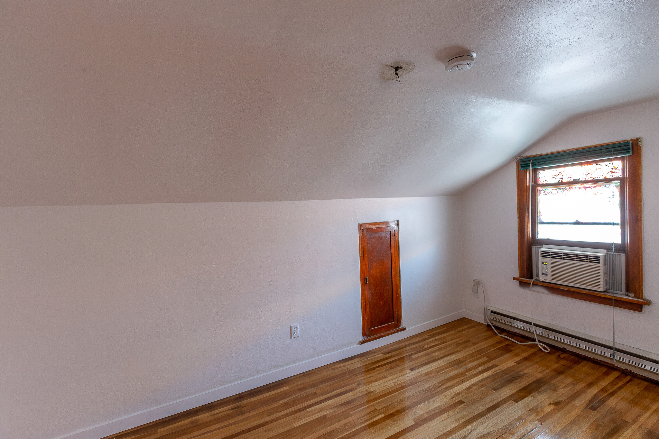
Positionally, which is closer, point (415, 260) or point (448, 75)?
point (448, 75)

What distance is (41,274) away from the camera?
6.90 ft

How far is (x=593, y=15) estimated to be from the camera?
1.47 m

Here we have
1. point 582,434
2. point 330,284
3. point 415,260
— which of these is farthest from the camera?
point 415,260

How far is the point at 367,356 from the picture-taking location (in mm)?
3289

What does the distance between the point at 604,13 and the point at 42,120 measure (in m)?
2.72

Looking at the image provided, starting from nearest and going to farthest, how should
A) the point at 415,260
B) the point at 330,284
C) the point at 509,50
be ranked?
the point at 509,50, the point at 330,284, the point at 415,260

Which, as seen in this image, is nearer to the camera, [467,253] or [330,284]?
[330,284]

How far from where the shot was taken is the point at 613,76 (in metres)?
2.14

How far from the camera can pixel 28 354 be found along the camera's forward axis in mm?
2080

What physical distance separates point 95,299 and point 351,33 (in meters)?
2.37

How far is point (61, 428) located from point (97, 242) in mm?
1266

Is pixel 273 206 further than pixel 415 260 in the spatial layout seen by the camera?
No

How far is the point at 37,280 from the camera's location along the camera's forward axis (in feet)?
6.88

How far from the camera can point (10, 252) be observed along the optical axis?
202cm

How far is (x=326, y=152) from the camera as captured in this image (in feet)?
8.02

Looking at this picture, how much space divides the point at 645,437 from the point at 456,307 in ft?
7.28

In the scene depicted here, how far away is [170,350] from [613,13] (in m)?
3.35

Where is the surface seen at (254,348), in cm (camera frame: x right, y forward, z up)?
(-66, 280, -113)

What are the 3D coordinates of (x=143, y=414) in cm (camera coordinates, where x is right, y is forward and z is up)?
(-137, 237, -144)

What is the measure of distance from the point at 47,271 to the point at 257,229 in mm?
1436

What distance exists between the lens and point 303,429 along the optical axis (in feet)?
7.41

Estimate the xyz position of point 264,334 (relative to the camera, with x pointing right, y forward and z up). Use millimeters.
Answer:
(-581, 2848, -1026)
